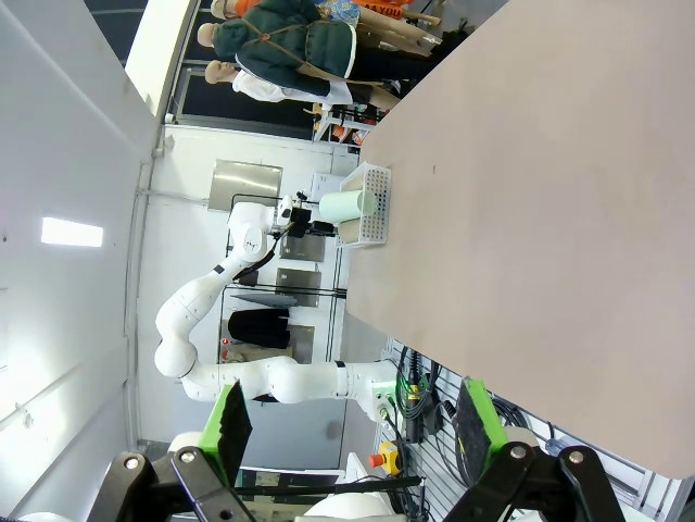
**Question:** Give the depth of point column 149, row 382 relative to the camera. Report lengths in m. Roughly is fine.
**Answer:** In camera coordinates, point column 149, row 382 has a depth of 3.9 m.

**Question:** Give the depth of point column 286, row 47 relative to the camera. Report lengths in m. Roughly is fine.
**Answer:** In camera coordinates, point column 286, row 47 has a depth of 1.9 m.

**Question:** Give the depth of point column 480, row 216 relative to the camera. Report lengths in m. Roughly is fine.
**Answer:** In camera coordinates, point column 480, row 216 has a depth of 0.6 m.

**Question:** Give the depth of point column 593, row 60 relative to the camera. Report lengths in m. Roughly is fine.
**Answer:** In camera coordinates, point column 593, row 60 has a depth of 0.3 m.

**Question:** Give the depth of point column 269, row 27 relative to the camera. Report lengths in m. Roughly is fine.
**Answer:** In camera coordinates, point column 269, row 27 has a depth of 1.8 m.

**Question:** Give the depth of point column 71, row 214 relative to the camera. Report lengths in m. Roughly is fine.
**Answer:** In camera coordinates, point column 71, row 214 has a depth of 2.2 m.

